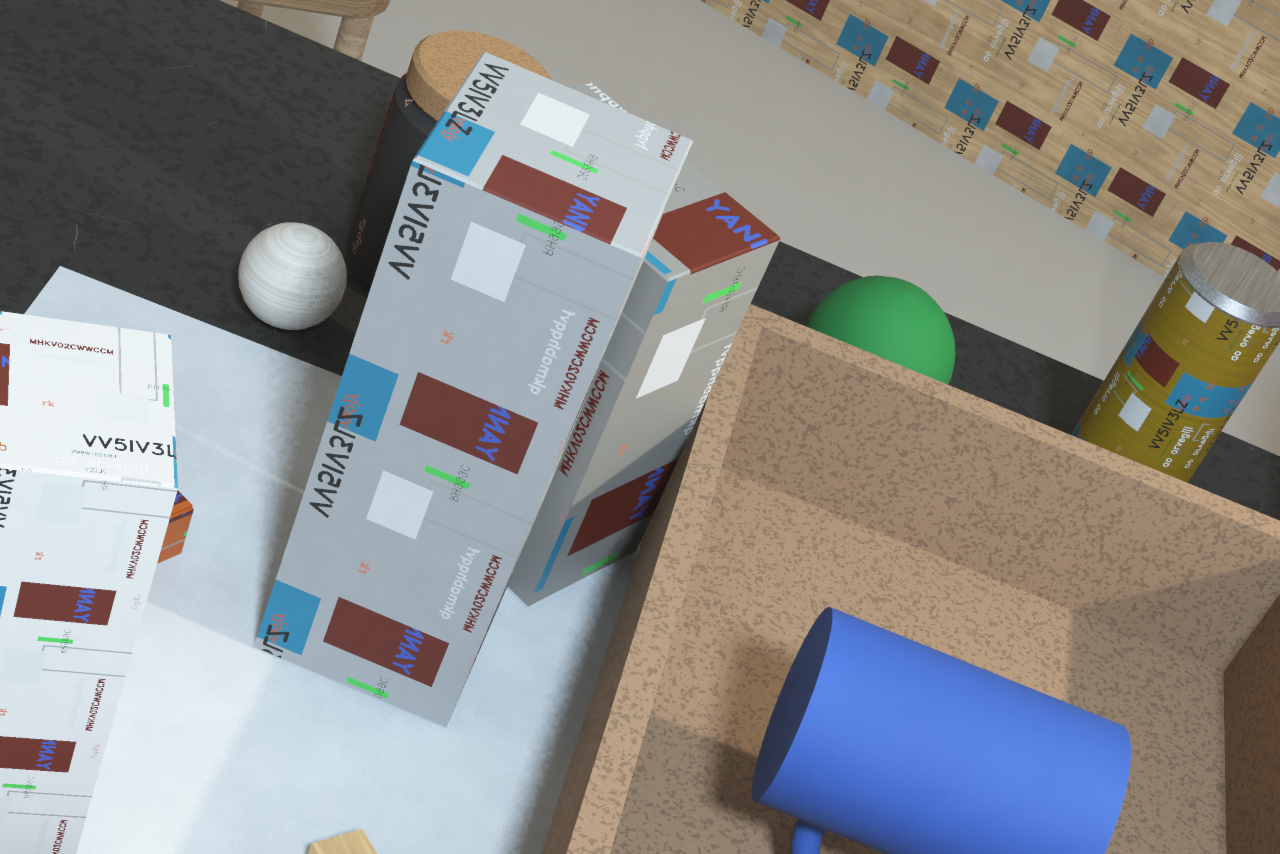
Give me the depth of the box located at (466, 381). Tell me briefly.
0.682 metres, roughly.
Tell me the distance from the camera to the ball located at (292, 276). Tell me briefly.
Depth: 0.872 metres.
What is the distance between the camera and the point at (333, 550)? Tell me briefly.
It's roughly 0.733 metres from the lens.
